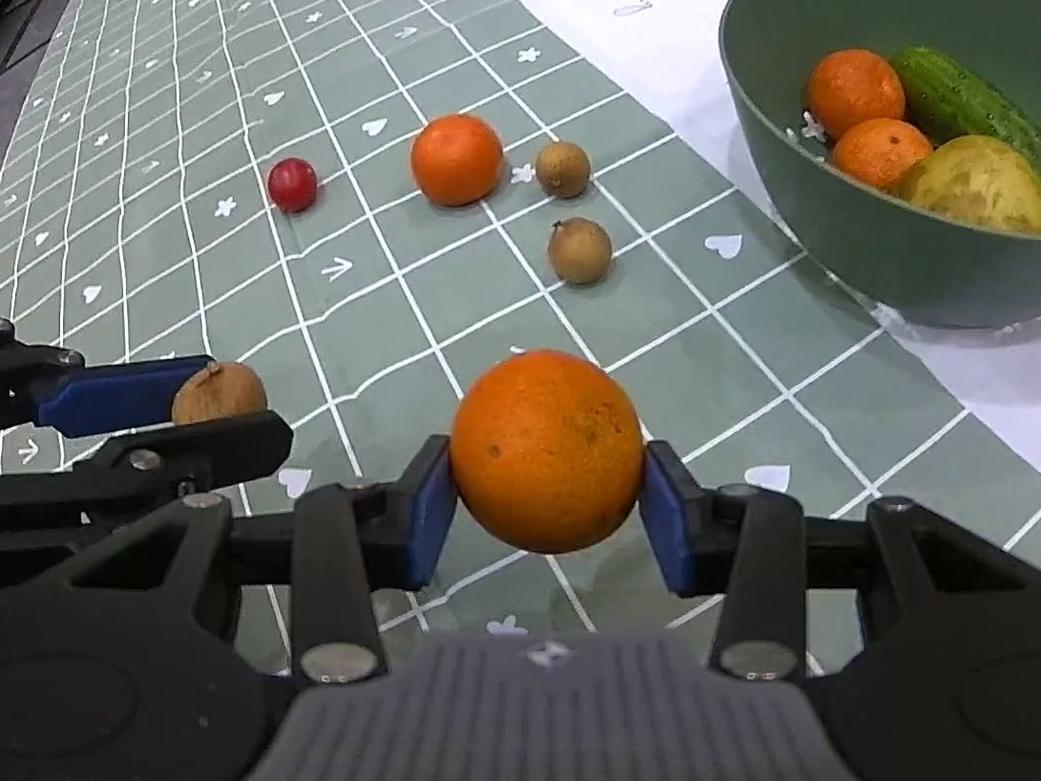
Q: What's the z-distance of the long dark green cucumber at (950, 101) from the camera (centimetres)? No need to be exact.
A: 26 cm.
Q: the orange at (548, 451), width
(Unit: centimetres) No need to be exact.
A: 3 cm.
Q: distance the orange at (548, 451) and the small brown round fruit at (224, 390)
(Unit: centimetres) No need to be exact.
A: 10 cm.
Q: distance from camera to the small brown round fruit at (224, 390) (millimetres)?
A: 167 mm.
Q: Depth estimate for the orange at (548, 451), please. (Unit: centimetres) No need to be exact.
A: 12 cm.
